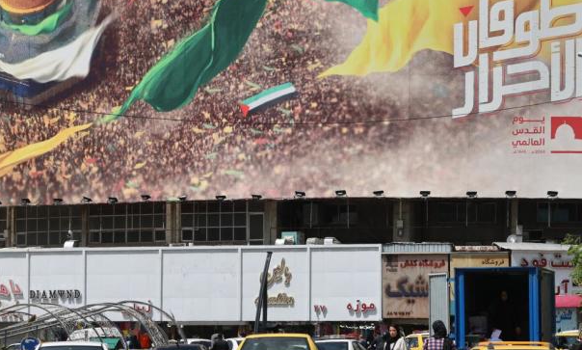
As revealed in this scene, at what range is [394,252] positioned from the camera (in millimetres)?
78557

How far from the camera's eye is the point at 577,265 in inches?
2894

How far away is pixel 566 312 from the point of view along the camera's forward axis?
7332 cm

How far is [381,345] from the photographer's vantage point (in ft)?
174

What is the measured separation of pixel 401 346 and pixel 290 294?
138ft

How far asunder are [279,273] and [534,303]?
37816 mm

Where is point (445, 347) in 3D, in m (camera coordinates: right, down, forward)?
(2.61, 2.91, 31.01)

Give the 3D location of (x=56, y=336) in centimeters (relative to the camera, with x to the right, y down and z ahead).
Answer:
(-782, 540, 6105)

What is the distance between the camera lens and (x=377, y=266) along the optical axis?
3080 inches

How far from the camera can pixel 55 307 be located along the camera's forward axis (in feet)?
243

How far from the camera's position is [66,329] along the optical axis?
64022 mm

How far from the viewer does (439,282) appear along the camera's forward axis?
166ft

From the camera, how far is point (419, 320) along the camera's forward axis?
7828cm

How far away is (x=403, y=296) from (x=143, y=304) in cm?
1158

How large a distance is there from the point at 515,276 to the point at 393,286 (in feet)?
117

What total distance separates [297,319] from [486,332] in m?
35.4

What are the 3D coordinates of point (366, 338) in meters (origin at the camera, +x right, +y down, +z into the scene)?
(2.92, 6.32, 70.92)

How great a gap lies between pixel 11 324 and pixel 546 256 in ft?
75.9
